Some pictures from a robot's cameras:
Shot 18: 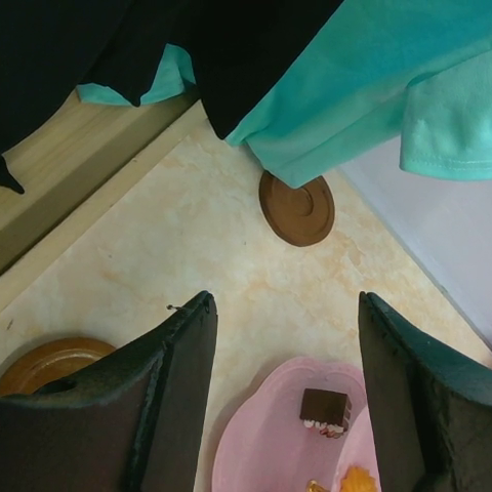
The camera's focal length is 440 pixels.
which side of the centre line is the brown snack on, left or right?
right
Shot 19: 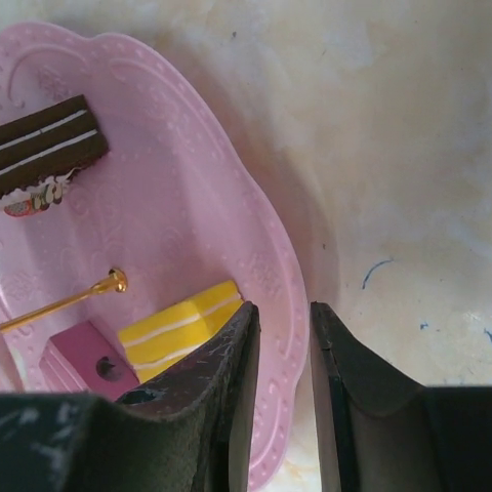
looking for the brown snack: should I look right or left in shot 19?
left
